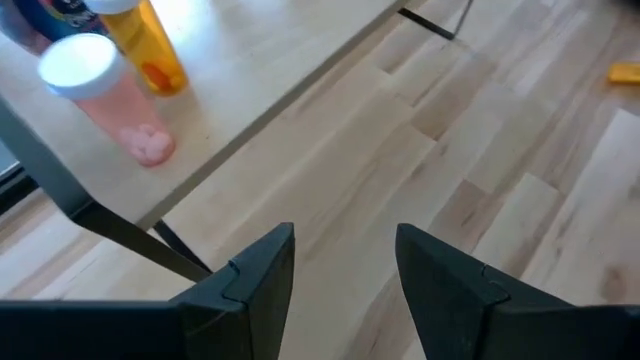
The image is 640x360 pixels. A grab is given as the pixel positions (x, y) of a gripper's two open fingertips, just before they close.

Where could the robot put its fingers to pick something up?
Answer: [[70, 145], [170, 81]]

